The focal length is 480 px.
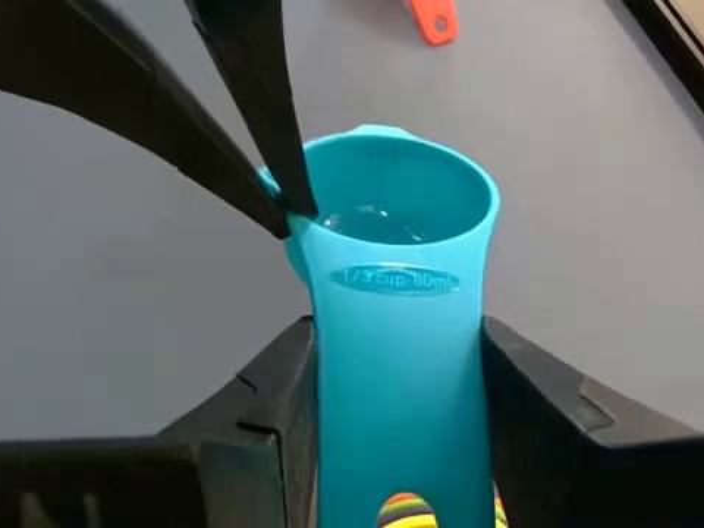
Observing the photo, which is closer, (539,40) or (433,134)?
(433,134)

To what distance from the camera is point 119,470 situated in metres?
0.036

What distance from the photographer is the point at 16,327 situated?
0.224 metres

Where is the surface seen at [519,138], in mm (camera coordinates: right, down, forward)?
(109, -81, 306)

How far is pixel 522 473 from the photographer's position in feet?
0.250

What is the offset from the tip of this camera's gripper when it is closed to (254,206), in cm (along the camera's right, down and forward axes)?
(-3.7, -3.3, 0.5)

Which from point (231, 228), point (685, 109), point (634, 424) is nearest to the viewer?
point (634, 424)

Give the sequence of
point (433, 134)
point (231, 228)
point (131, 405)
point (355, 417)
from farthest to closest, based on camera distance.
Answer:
1. point (433, 134)
2. point (231, 228)
3. point (131, 405)
4. point (355, 417)

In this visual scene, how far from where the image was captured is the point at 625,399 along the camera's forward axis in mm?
67

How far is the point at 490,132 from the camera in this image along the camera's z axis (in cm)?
30.5

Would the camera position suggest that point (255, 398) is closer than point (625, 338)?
Yes

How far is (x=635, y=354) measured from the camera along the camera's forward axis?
0.852 feet

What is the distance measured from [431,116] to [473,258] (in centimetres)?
21.7

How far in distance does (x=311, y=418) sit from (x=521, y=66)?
321 mm

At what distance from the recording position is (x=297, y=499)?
75mm

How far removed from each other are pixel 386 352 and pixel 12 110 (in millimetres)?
276

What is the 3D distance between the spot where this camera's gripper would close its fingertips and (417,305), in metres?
0.014

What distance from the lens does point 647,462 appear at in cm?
4.7

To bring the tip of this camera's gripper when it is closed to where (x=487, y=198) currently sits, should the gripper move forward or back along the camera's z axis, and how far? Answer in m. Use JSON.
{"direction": "forward", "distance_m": 0.021}

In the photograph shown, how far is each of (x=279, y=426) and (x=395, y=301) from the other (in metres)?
0.043

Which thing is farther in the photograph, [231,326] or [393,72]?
[393,72]

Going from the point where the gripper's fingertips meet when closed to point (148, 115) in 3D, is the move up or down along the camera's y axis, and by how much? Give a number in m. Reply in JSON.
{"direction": "up", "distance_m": 0.047}

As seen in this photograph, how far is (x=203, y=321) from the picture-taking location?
23.6 centimetres

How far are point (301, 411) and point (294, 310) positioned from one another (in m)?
0.169

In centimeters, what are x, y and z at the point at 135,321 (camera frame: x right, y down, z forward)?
(-10.3, 2.8, 23.2)

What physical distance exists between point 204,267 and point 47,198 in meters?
0.088

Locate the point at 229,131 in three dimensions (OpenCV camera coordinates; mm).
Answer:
(-70, -76, 279)
